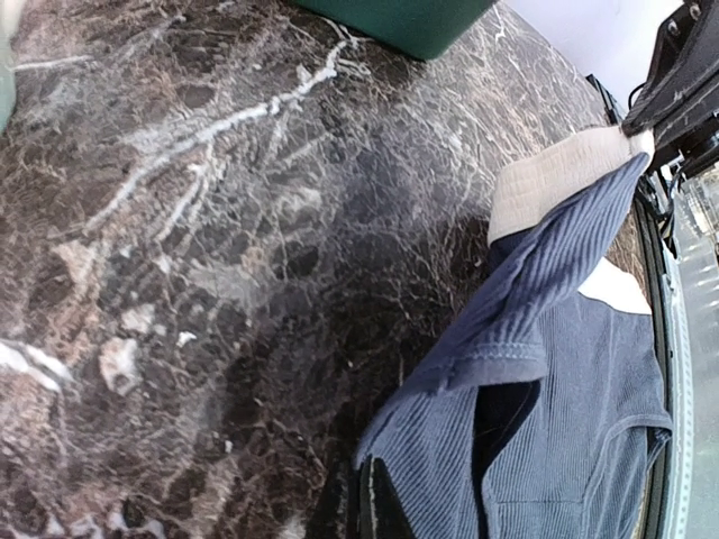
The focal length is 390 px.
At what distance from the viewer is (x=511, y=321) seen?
0.108 m

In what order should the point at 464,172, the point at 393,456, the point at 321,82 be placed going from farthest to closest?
the point at 464,172
the point at 321,82
the point at 393,456

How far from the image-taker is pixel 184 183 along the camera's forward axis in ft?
0.419

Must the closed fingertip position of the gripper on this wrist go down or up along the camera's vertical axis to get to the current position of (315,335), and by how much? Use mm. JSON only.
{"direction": "up", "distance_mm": 32}

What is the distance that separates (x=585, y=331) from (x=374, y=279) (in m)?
0.143

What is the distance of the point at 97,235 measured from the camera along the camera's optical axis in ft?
0.350

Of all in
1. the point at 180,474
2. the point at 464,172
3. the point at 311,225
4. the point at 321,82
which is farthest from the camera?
the point at 464,172

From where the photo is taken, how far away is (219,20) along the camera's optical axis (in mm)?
166

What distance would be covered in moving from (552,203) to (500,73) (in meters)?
0.224

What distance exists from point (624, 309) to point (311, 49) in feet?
0.901

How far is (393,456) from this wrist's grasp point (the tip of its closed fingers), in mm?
30

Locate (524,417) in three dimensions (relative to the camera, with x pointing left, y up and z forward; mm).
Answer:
(-72, -60, 141)

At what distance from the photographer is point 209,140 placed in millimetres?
138

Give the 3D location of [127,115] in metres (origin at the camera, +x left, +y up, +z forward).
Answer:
(0.087, 0.061, 0.125)

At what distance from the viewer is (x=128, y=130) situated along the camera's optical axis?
0.124 metres

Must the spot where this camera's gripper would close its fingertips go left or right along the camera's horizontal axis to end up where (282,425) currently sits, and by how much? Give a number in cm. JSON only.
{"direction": "left", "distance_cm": 2.4}

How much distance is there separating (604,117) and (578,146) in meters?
0.452

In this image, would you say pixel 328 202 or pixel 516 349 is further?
pixel 328 202

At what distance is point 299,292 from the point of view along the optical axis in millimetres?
134

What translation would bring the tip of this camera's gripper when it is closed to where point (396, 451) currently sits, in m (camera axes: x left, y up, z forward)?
(-0.013, -0.006, 0.027)

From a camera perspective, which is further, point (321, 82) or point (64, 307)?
point (321, 82)

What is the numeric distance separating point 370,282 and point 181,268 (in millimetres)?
70

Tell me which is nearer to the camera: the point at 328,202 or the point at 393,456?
the point at 393,456

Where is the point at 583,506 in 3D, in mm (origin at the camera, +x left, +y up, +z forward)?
(-121, -122, 148)

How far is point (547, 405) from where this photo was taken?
161 mm

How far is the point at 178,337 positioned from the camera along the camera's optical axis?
0.357 feet

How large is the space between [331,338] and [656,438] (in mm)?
259
